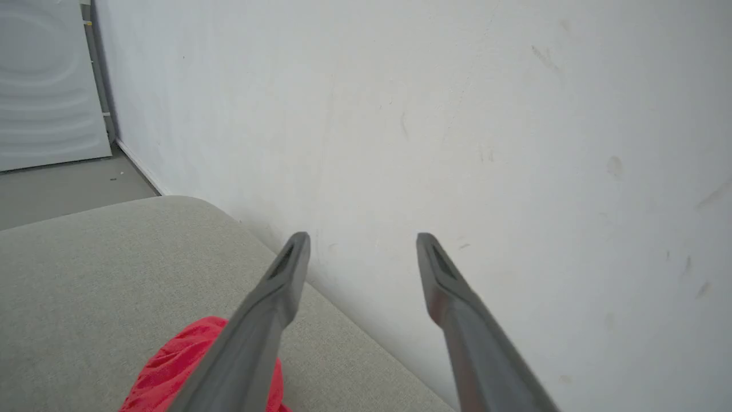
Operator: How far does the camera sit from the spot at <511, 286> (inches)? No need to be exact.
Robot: approx. 12 inches
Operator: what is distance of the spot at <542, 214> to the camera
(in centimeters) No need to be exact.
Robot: approx. 26 centimeters
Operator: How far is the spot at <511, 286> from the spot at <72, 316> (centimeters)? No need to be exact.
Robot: approx. 45 centimeters
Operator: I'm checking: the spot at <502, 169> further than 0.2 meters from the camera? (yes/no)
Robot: yes
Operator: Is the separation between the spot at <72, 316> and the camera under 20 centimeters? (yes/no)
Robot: no
